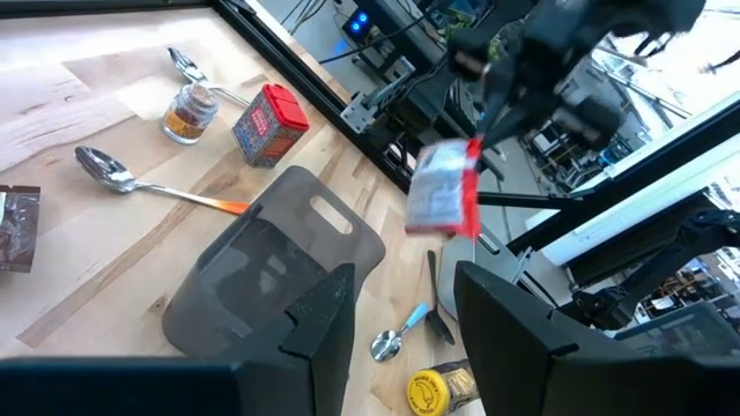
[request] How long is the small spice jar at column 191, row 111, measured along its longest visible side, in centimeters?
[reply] 6.6 cm.
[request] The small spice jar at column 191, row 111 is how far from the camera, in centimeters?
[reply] 38.4 cm.
